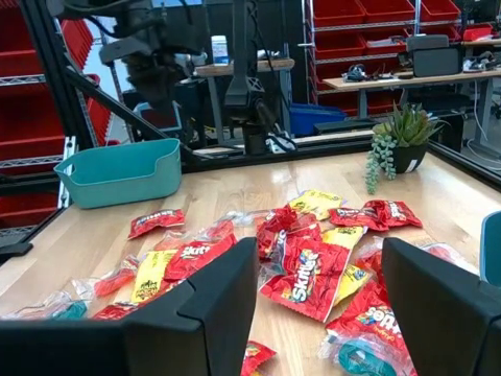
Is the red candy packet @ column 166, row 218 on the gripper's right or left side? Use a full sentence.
To reach the red candy packet @ column 166, row 218, the hand has to go left.
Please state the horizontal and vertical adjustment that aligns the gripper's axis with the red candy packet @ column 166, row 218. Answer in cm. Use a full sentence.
The in-plane displacement from the gripper axis to the red candy packet @ column 166, row 218 amounts to 19.8 cm left and 16.2 cm down.
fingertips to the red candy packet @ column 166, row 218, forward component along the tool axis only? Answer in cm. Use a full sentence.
Only counting the approach direction, the red candy packet @ column 166, row 218 is forward of the fingertip plane by 36.6 cm.
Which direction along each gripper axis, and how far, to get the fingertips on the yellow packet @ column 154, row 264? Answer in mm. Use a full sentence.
In the end effector's frame, the offset from the fingertips to the yellow packet @ column 154, row 264 is 166 mm left, 159 mm down and 237 mm forward.
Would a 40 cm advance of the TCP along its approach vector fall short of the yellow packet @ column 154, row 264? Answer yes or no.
No.
